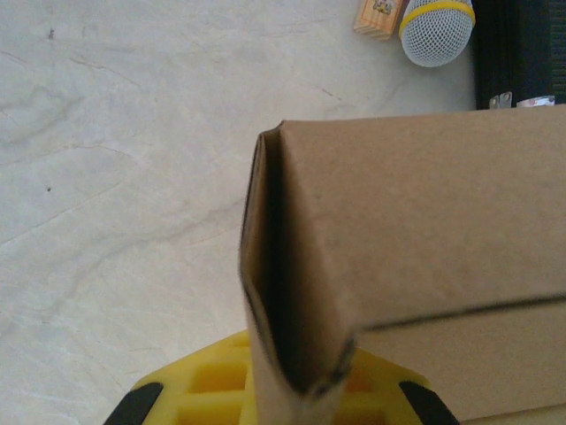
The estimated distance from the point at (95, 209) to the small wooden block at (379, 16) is 26 centimetres.
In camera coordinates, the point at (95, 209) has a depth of 26 centimetres.
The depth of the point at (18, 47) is 25 centimetres.
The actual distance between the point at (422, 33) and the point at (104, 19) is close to 24 centimetres.
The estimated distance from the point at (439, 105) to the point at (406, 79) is 4 centimetres.
